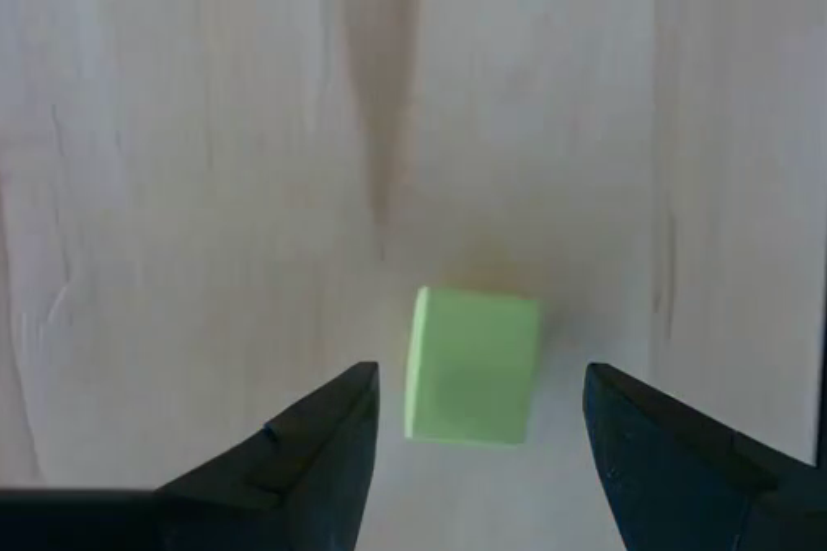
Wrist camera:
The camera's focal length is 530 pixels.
The gap from the gripper tips to the light green cube at pixel [472, 365] is around 1.6 cm.
